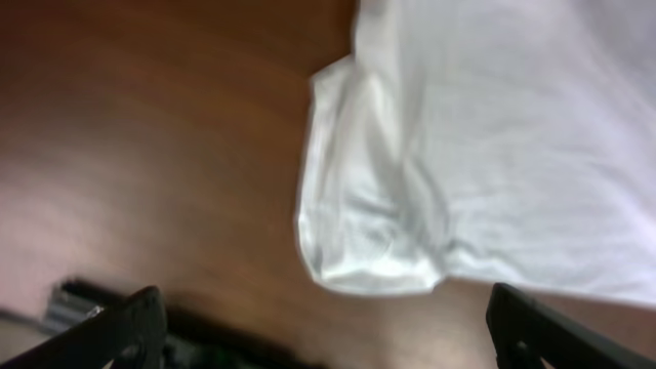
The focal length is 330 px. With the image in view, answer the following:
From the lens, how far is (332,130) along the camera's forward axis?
1.158ft

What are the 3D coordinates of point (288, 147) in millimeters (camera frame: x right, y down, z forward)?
(-43, -41, 355)

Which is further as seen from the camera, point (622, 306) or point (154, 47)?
point (622, 306)

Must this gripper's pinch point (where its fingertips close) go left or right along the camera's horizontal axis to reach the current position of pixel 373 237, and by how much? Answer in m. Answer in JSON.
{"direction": "right", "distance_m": 0.050}

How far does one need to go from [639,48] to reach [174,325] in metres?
0.589

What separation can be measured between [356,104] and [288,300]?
0.760 feet

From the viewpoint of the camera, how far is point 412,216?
0.367 m

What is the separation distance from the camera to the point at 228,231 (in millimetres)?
366

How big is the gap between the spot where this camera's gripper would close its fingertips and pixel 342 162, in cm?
26.9

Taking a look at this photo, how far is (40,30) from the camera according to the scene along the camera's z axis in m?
0.335

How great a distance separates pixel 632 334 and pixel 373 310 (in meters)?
0.312

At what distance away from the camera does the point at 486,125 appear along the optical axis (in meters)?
0.354

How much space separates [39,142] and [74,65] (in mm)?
92

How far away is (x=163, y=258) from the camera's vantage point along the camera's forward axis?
1.213 ft

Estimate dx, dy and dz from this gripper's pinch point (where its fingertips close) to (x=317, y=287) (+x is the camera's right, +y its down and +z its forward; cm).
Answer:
(-1.3, 8.2, 28.3)

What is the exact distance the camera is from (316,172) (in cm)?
35.9

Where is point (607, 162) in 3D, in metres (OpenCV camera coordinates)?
(0.306, -0.025, 0.362)

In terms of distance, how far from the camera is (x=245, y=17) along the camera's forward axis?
336 millimetres

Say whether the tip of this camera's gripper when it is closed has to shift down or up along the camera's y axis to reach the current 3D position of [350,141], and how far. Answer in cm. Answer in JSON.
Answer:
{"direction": "up", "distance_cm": 8.0}

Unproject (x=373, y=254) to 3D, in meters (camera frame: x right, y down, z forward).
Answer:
(0.049, 0.078, 0.373)

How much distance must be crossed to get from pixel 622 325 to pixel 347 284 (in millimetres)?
331

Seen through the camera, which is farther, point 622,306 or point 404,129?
point 622,306

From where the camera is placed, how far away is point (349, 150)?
356 mm

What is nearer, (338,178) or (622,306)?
(338,178)

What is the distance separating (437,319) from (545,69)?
29.9cm
